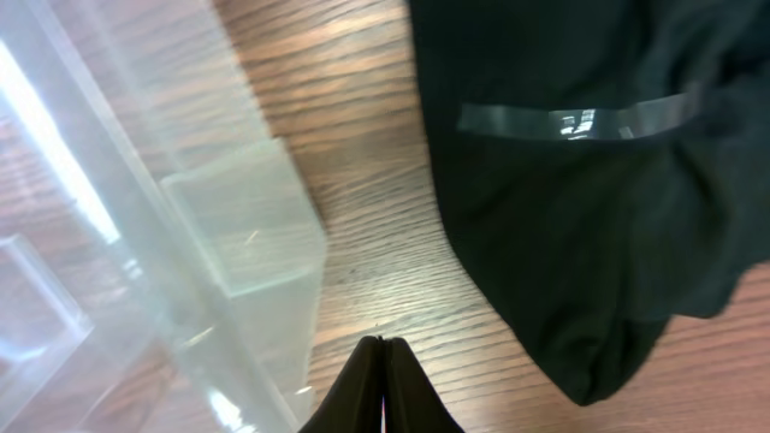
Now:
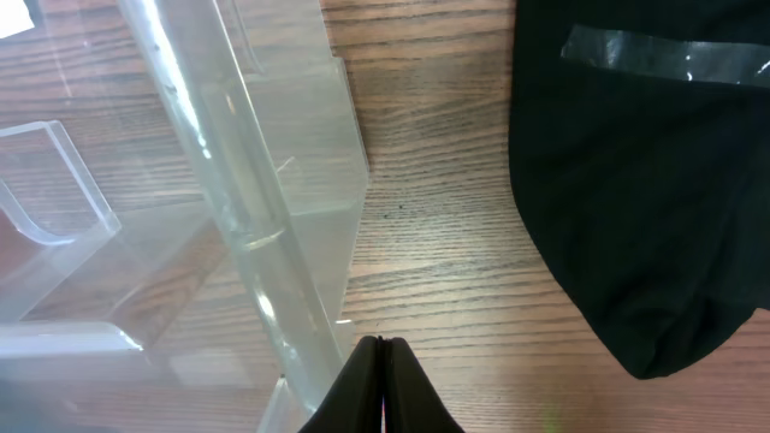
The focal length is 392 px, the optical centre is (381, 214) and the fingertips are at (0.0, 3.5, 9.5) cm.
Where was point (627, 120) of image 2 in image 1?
[524, 177]
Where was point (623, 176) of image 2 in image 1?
[532, 223]
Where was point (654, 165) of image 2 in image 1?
[553, 211]
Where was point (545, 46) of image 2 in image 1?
[445, 121]
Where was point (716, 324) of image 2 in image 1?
[635, 343]
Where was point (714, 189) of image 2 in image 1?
[604, 227]
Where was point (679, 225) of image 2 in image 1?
[584, 260]
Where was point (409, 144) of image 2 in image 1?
[351, 214]
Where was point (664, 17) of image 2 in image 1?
[531, 93]
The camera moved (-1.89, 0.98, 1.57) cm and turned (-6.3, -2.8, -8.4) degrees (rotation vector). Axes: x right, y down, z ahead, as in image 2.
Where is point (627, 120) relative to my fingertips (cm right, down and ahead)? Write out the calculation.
Match in image 1: (524, 177)
Lens distortion: small
With the camera's turn undone = (524, 177) rotated by (6.3, 2.8, 8.4) degrees = (555, 155)
Parallax in x = 555 − 627 = -72 px
Pixels from centre = 555 − 381 = 174 px
Depth = (focal length × move right − pixels from centre × move ahead) ÷ parallax = (392 × (-1.89) − 174 × 1.57) ÷ (-72) = (-740.88 − 273.18) ÷ (-72) = -1014.06 ÷ (-72) = 14.1 cm
Right of the camera = (x − centre x) × depth ÷ focal length = (627 − 381) × 14.1 ÷ 392 = 8.8 cm
Down from the camera = (y − centre y) × depth ÷ focal length = (120 − 214) × 14.1 ÷ 392 = -3.4 cm
From the fingertips = (right, down, depth) − fingertips = (8.8, -3.4, 14.1) − (0.0, 3.5, 9.5) = (8.8, -6.9, 4.6) cm
Between the fingers? no
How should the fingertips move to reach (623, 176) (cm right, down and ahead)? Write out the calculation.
Match in image 1: (532, 223)
Lens distortion: small
With the camera's turn undone = (532, 223) rotated by (6.3, 2.8, 8.4) degrees = (555, 204)
Parallax in x = 555 − 623 = -68 px
Pixels from centre = 555 − 381 = 174 px
Depth = (focal length × move right − pixels from centre × move ahead) ÷ parallax = (392 × (-1.89) − 174 × 1.57) ÷ (-68) = (-740.88 − 273.18) ÷ (-68) = -1014.06 ÷ (-68) = 14.9 cm
Right of the camera = (x − centre x) × depth ÷ focal length = (623 − 381) × 14.9 ÷ 392 = 9.2 cm
Down from the camera = (y − centre y) × depth ÷ focal length = (176 − 214) × 14.9 ÷ 392 = -1.4 cm
From the fingertips = (right, down, depth) − fingertips = (9.2, -1.4, 14.9) − (0.0, 3.5, 9.5) = (9.2, -4.9, 5.4) cm
Between the fingers? no
